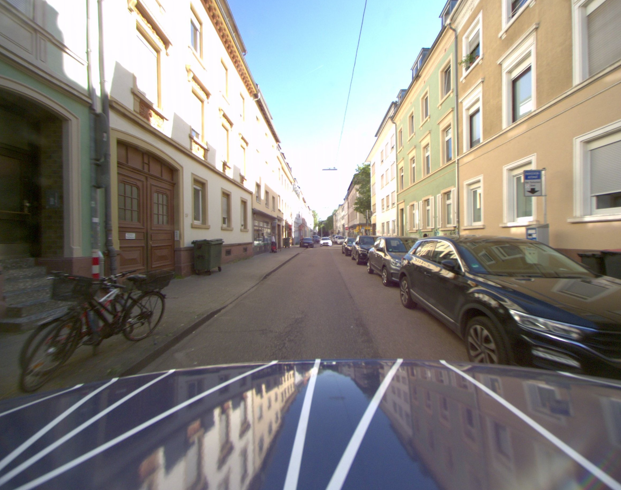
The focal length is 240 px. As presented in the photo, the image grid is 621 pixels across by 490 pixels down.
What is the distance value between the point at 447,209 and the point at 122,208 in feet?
45.5

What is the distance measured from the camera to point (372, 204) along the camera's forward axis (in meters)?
31.6

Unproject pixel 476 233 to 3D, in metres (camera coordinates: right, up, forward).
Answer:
(7.03, 0.47, 10.00)

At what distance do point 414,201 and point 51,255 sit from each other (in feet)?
57.7

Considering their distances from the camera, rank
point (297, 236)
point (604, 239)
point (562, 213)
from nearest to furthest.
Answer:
point (604, 239)
point (562, 213)
point (297, 236)

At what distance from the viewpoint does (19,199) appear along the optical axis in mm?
4884

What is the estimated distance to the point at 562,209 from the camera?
6.26m

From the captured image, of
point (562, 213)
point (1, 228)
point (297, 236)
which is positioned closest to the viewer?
point (1, 228)

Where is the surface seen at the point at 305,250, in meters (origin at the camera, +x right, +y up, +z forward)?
(-0.52, -0.61, 28.29)

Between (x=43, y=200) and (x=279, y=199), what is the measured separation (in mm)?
24270

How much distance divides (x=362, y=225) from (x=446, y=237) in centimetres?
3209

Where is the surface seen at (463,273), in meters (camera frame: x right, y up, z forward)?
(1.96, -0.36, 3.04)

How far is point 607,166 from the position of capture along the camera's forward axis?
17.7 ft

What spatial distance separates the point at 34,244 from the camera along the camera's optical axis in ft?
16.3

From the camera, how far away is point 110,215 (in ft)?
19.4

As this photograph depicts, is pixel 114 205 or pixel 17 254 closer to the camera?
pixel 17 254

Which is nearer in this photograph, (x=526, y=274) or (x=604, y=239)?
(x=526, y=274)

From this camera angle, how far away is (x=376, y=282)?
8.67 m

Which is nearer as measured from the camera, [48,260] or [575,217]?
[48,260]

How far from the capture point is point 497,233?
8732 mm

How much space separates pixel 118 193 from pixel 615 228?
38.8 ft

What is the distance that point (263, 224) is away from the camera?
819 inches

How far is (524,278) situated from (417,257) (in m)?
1.64
